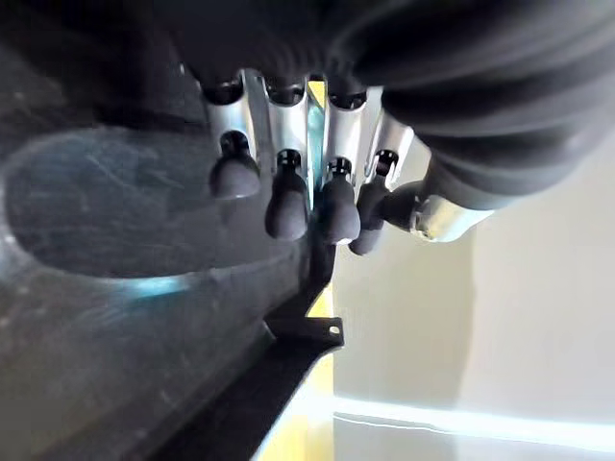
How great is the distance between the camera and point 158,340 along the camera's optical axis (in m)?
0.119

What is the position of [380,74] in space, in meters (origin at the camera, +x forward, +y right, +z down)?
(0.063, 0.014, -0.036)

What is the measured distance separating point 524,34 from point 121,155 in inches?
4.48

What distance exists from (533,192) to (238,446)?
0.133m

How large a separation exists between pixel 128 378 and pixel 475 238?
663 mm

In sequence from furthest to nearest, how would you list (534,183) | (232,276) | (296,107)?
(232,276) > (296,107) > (534,183)

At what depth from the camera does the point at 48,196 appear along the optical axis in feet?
0.272

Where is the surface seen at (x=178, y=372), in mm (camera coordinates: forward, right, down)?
(129, -58, 54)

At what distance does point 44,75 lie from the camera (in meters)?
0.081

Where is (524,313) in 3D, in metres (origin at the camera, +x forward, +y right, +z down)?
(0.624, 0.438, 0.137)

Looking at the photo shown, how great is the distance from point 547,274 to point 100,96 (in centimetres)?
75.0

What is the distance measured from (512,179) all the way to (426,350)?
2.272 feet

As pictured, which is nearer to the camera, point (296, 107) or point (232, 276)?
point (296, 107)

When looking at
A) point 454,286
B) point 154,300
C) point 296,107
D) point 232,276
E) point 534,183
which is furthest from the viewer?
point 454,286

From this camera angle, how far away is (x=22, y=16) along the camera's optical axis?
7.5 centimetres

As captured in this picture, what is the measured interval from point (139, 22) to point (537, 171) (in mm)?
136

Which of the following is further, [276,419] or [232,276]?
[232,276]

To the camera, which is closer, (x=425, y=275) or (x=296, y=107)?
(x=296, y=107)

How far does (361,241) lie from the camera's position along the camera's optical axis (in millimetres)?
134

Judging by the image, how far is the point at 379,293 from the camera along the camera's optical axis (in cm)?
68.5

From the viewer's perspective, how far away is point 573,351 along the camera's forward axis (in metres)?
0.611

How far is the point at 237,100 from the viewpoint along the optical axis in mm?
93

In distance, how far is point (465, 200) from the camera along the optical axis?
0.088m
